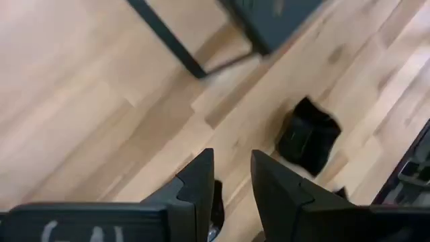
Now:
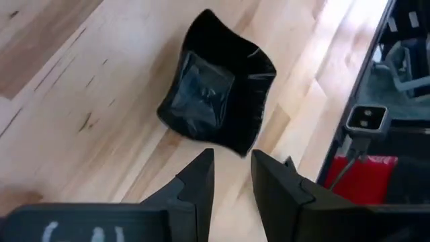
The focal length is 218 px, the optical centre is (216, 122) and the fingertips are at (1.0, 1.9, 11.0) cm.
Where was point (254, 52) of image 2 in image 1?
[327, 119]
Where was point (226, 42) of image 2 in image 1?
[313, 112]
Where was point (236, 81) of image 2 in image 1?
[314, 131]
